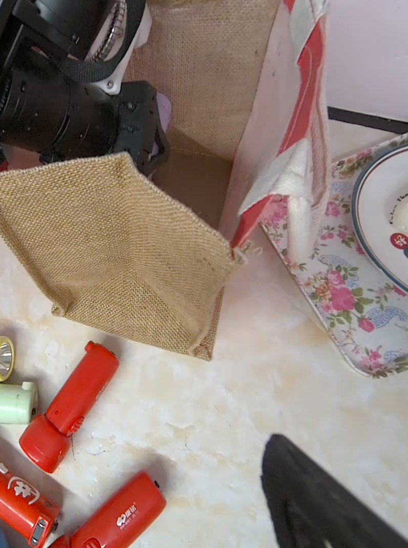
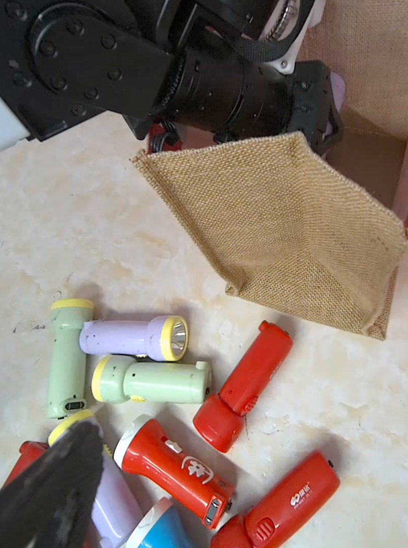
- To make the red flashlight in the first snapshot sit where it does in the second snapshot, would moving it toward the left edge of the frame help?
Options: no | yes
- no
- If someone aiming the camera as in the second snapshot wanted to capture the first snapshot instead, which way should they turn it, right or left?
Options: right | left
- right
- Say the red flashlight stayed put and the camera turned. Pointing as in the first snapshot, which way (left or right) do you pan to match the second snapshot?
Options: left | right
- left
